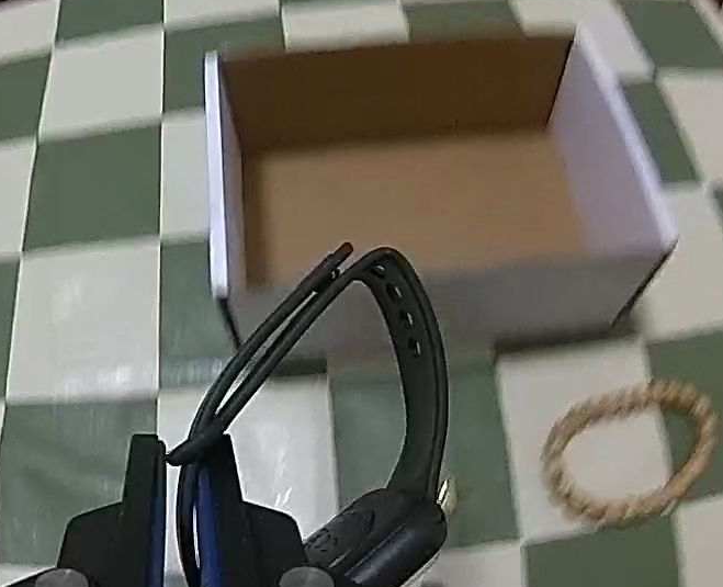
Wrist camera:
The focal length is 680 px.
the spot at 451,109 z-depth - 32.9 centimetres
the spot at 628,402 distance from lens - 28.4 centimetres
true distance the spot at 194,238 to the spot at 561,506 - 20.9 centimetres
